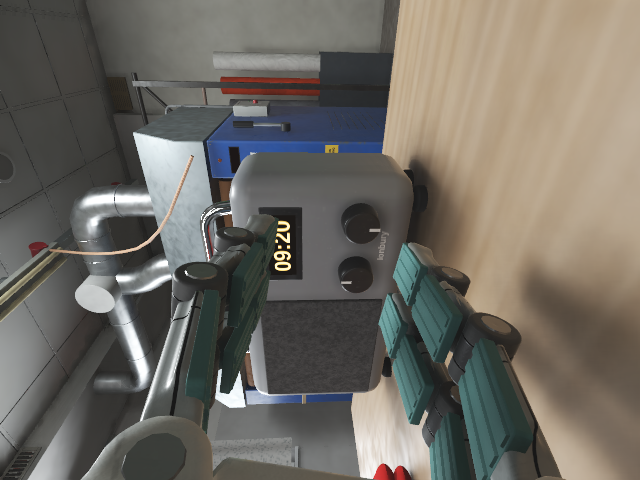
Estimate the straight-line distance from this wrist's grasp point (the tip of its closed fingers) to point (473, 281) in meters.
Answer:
0.094

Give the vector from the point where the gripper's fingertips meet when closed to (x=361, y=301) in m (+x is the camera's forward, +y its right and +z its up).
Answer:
(0.142, 0.031, -0.031)

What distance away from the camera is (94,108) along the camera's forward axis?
3.224 metres

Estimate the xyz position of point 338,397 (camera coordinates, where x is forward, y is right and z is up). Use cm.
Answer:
(252.1, 14.2, -121.0)

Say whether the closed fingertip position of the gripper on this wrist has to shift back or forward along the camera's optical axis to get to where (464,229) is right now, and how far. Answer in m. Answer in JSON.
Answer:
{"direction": "forward", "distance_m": 0.053}

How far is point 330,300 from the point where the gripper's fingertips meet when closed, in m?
0.144

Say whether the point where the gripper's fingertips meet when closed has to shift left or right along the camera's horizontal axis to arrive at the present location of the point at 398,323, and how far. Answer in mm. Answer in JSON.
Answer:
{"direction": "right", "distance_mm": 29}

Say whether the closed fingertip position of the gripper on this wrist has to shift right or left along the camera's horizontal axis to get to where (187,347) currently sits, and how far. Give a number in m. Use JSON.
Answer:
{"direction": "left", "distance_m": 0.032}

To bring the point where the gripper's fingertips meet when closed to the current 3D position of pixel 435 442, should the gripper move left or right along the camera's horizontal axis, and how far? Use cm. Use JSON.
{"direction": "right", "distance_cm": 3.1}

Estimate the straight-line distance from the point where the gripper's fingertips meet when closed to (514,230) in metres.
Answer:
0.090

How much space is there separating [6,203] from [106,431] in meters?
2.201

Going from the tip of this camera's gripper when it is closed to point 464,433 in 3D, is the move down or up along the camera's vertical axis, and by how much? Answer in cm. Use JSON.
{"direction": "down", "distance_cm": 3.2}

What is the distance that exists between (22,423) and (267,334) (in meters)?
3.204

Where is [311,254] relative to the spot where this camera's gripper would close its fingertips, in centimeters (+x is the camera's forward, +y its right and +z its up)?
(11.5, -1.2, 1.2)

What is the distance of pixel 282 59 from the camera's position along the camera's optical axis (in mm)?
2970

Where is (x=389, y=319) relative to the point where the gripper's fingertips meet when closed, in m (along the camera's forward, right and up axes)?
(0.011, 0.028, -0.015)

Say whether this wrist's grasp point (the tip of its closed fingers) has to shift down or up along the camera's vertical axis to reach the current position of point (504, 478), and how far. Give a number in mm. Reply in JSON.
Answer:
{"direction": "down", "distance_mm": 22}

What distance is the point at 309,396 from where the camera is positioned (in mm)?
2497

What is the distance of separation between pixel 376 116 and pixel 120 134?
304.2 cm

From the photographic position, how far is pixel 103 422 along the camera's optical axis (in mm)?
3022
